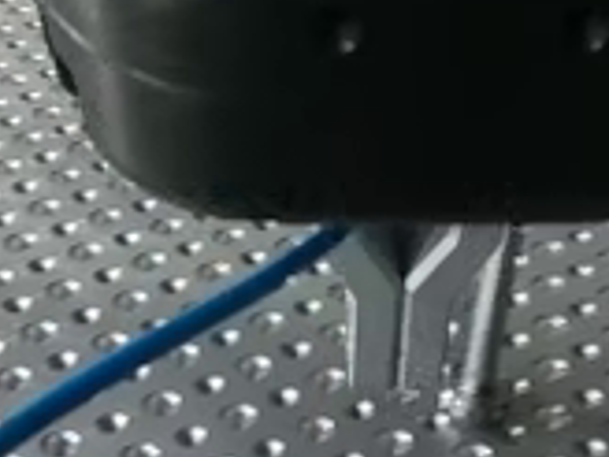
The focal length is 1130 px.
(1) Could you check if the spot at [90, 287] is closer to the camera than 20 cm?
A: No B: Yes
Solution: A
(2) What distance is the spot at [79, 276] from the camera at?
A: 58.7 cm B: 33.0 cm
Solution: B
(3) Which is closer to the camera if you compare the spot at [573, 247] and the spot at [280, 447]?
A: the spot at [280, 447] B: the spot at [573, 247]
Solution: A
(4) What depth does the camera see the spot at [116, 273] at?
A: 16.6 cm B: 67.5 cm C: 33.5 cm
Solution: C
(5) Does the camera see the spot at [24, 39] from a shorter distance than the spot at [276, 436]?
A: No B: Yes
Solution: A
